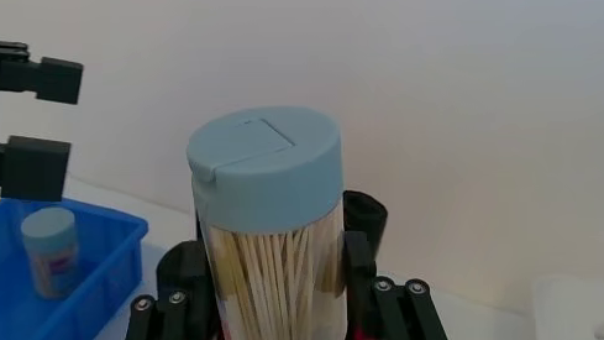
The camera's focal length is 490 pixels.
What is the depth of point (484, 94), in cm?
43.7
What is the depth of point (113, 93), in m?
0.62
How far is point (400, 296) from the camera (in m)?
0.14
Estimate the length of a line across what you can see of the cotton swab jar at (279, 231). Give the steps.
True span: about 4.1 cm
Endpoints: (204, 236), (342, 227)
Apparent span = sqrt((342 - 204)^2 + (236 - 227)^2) = 138 px
